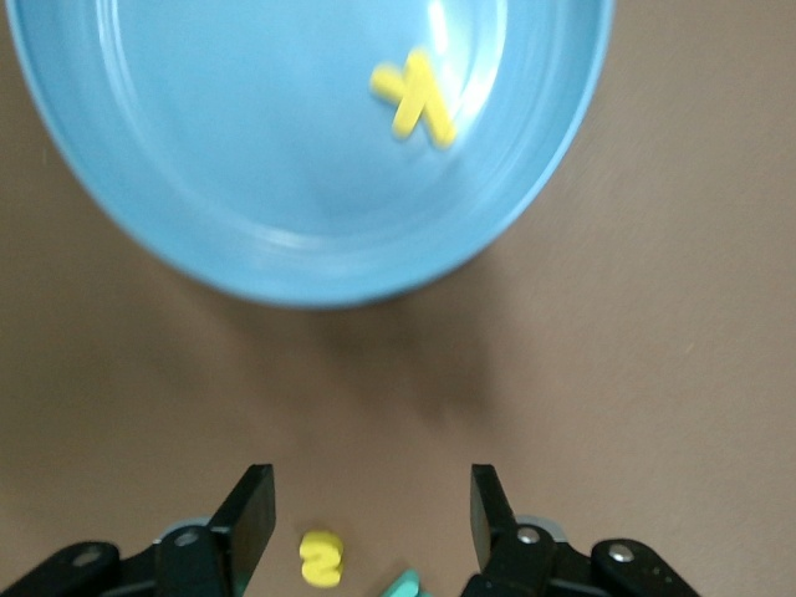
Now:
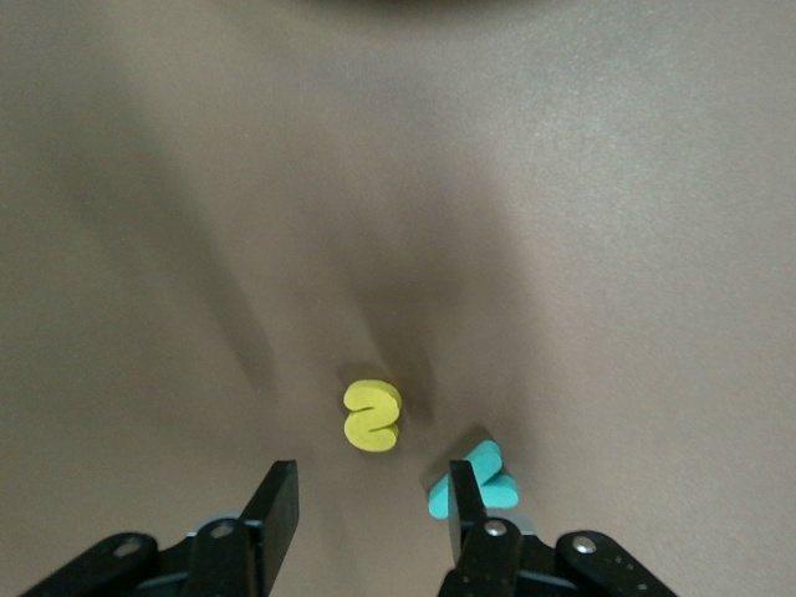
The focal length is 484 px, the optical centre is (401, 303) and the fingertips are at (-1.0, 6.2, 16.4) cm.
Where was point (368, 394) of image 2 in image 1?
[318, 546]
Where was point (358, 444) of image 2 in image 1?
[313, 581]
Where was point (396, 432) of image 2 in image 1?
[339, 572]
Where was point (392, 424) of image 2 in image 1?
[337, 567]
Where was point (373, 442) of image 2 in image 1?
[324, 579]
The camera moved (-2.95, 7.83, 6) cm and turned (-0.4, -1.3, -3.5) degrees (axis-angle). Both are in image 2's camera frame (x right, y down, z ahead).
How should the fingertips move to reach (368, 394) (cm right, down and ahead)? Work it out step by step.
In image 1: (318, 546)
Lens distortion: small
Without the rotation = (318, 546) rotated by (0.4, 1.3, 3.5) degrees = (315, 536)
Shift in y = 536 − 394 = 142 px
Pixels from centre = 536 − 303 = 233 px
Depth = (focal length × move down − pixels from centre × move ahead) ÷ shift = (484 × 7.83 − 233 × 6) ÷ 142 = (3789.72 − 1398) ÷ 142 = 2391.72 ÷ 142 = 16.8 cm
Right of the camera = (x − centre x) × depth ÷ focal length = (368 − 401) × 16.8 ÷ 484 = -1.1 cm
Down from the camera = (y − centre y) × depth ÷ focal length = (394 − 303) × 16.8 ÷ 484 = 3.2 cm
From the fingertips = (right, down, depth) − fingertips = (-1.1, 3.2, 16.8) − (-1.0, 6.2, 16.4) = (-0.1, -3.0, 0.4) cm
Between the fingers? no
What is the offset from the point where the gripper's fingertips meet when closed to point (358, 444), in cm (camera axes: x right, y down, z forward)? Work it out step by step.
In image 1: (313, 581)
Lens distortion: small
Without the rotation = (313, 581) rotated by (0.4, 1.3, 3.5) degrees = (308, 570)
Shift in y = 570 − 444 = 126 px
Pixels from centre = 570 − 303 = 267 px
Depth = (focal length × move down − pixels from centre × move ahead) ÷ shift = (484 × 7.83 − 267 × 6) ÷ 126 = (3789.72 − 1602) ÷ 126 = 2187.72 ÷ 126 = 17.4 cm
Right of the camera = (x − centre x) × depth ÷ focal length = (358 − 401) × 17.4 ÷ 484 = -1.5 cm
Down from the camera = (y − centre y) × depth ÷ focal length = (444 − 303) × 17.4 ÷ 484 = 5.1 cm
From the fingertips = (right, down, depth) − fingertips = (-1.5, 5.1, 17.4) − (-1.0, 6.2, 16.4) = (-0.5, -1.1, 1.0) cm
Between the fingers? maybe
